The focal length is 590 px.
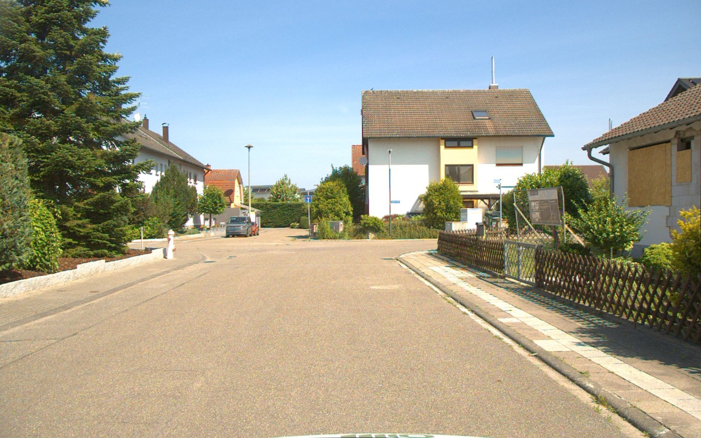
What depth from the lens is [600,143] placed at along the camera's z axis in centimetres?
1746

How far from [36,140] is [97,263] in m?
3.98

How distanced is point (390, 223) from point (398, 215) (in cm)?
322

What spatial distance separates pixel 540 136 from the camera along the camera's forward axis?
42.9m

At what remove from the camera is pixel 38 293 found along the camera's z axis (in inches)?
441

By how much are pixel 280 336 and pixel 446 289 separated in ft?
18.7

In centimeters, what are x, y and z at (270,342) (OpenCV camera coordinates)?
(-100, 141, 686)

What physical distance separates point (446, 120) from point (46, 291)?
3546 centimetres

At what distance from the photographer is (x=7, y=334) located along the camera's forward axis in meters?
7.66

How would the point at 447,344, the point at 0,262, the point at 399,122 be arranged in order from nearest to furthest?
the point at 447,344
the point at 0,262
the point at 399,122

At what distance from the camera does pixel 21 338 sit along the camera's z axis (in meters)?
7.37

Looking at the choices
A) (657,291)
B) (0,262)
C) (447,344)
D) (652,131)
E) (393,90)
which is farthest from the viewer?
(393,90)

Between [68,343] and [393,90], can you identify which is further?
[393,90]

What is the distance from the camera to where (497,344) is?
693 centimetres

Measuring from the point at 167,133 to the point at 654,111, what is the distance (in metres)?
51.2

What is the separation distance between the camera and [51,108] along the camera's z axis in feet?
61.3

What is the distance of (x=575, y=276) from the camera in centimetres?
984

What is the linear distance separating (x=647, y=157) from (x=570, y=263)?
8.21 metres

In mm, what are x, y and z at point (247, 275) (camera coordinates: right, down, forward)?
(-2718, 1421, 14754)

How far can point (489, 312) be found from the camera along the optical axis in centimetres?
906

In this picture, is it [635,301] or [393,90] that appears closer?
[635,301]

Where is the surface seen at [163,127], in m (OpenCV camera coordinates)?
(-19.61, -8.54, 60.03)

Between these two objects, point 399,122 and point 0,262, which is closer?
point 0,262
